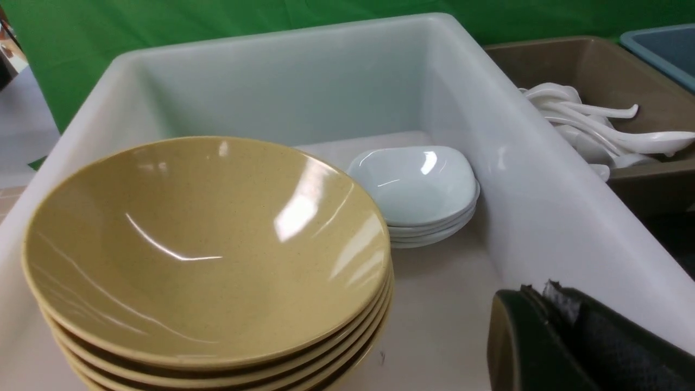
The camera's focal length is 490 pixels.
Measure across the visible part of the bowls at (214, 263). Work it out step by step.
Actual size ≈ 20.7 cm
Edge pixels: (22, 263), (391, 263)
Apparent size = 391 − 22 = 369 px
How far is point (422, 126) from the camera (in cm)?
65.8
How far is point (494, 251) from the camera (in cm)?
45.8
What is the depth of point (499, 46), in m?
0.642
